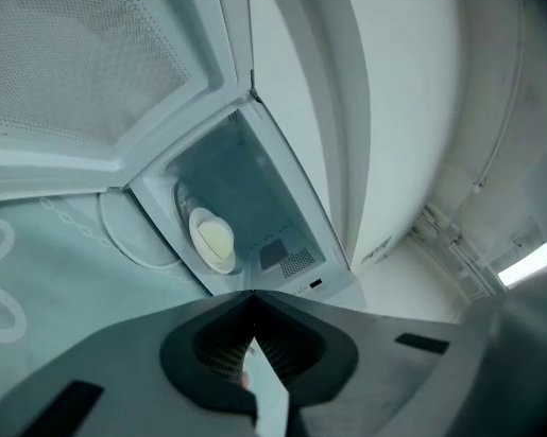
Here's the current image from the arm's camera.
The z-distance from the camera to the plate at pixel (208, 254) is 23.9 cm.
From where the picture was taken, the spot at pixel (317, 123) is about 64.8 cm away.
Straight-line distance, the spot at pixel (404, 229) to the plate at pixel (208, 254): 302.5 cm.
The spot at pixel (310, 206) lies at roughly 24.3 cm from the camera.
From where the picture was taken, the spot at pixel (404, 229) is about 227.9 cm away.
The spot at pixel (374, 256) has a depth from the camera of 238.5 cm.
